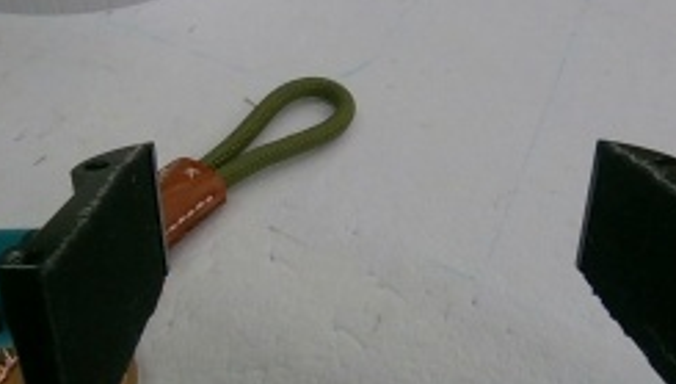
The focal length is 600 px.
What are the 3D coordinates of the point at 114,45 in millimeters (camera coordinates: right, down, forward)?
(-91, -59, 244)

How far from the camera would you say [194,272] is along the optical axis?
0.574 feet

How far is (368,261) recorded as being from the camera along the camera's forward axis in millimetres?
182

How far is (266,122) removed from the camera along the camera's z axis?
0.216 meters

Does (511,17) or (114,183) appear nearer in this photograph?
(114,183)

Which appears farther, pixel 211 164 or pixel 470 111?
pixel 470 111

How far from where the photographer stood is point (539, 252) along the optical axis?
188mm

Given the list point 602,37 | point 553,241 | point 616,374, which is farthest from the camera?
point 602,37

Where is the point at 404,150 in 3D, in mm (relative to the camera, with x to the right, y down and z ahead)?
(23, -15, 214)

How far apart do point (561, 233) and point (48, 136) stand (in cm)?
17.6

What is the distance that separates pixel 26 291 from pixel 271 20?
21.2cm

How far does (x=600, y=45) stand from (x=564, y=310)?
0.142 m

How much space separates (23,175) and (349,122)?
0.365 feet

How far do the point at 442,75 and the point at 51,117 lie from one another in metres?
0.149

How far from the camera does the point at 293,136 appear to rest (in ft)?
0.674

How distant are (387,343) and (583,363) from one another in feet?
0.176

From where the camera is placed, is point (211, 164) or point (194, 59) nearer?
point (211, 164)

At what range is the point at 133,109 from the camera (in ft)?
0.719

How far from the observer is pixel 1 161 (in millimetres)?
199

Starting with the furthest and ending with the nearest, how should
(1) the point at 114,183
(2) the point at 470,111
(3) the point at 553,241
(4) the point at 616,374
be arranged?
(2) the point at 470,111, (3) the point at 553,241, (4) the point at 616,374, (1) the point at 114,183

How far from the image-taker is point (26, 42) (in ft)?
0.792

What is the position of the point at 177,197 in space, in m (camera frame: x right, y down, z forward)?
(-0.048, 0.002, 0.178)

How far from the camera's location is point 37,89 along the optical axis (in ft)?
0.733
